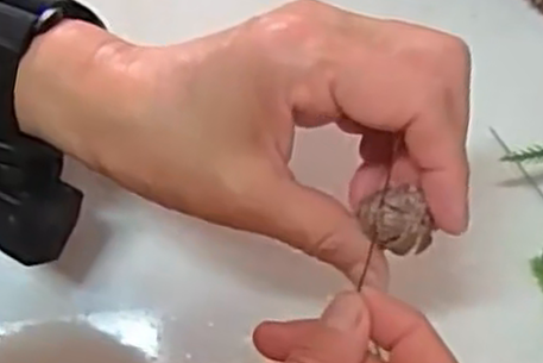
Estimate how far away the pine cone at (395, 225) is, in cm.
28.1
